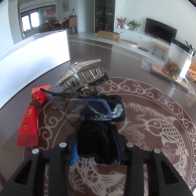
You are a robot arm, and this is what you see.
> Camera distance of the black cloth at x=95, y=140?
8.1 cm
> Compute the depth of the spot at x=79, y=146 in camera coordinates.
8.1 cm
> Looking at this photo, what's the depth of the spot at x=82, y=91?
15.8 cm
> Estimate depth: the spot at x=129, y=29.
209.1 cm
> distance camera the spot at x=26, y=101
15.8 cm
